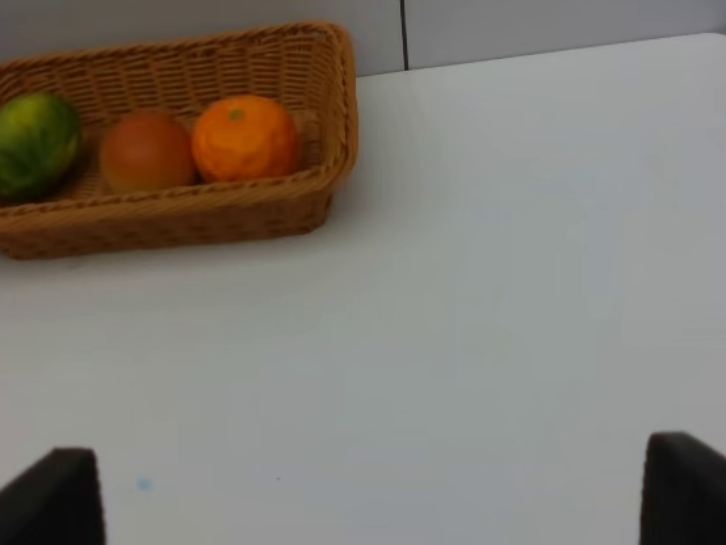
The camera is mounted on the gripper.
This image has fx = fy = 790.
Input: closer to camera: pixel column 247, row 511 or pixel column 366, row 251? Answer in JSON.
Output: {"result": "pixel column 247, row 511"}
Input: please estimate depth for pixel column 684, row 103
(Unit: millimetres) Answer in JSON.
Output: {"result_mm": 622}
Input: Quick one: depth of pixel column 609, row 290 (millimetres)? Answer in JSON.
Output: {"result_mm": 498}
Input: Is pixel column 235, row 426 or pixel column 508, row 229 the nearer one? Answer in JSON.
Output: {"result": "pixel column 235, row 426"}
Input: Let me know the depth of pixel column 671, row 537. (Unit: millimetres) Answer in JSON.
Output: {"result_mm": 118}
